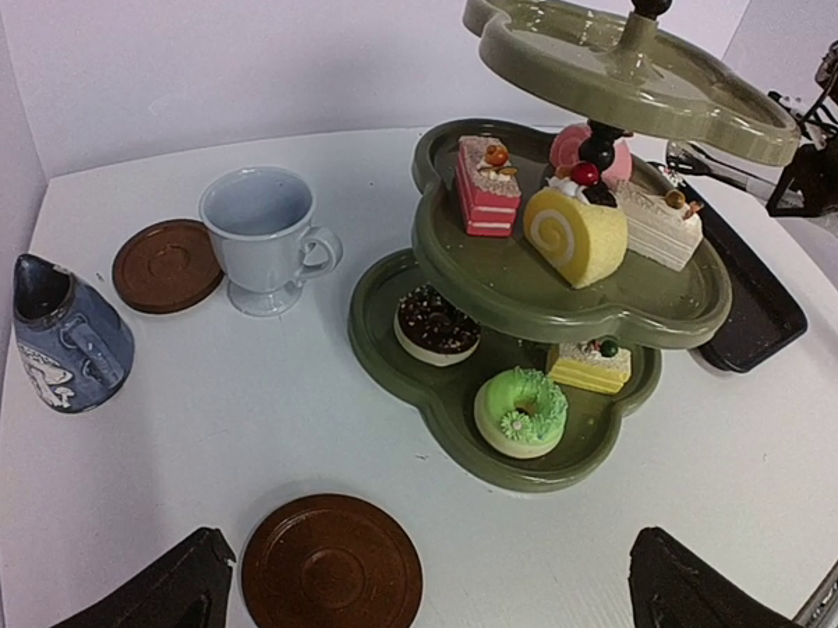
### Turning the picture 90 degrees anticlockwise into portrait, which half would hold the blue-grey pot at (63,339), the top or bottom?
bottom

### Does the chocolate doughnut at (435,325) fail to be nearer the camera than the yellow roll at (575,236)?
yes

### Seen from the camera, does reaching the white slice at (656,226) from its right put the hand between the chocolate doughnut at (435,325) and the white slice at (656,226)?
no

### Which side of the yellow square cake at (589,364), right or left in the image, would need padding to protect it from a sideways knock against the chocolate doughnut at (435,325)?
left

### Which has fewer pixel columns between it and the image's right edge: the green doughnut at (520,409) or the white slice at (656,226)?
the white slice

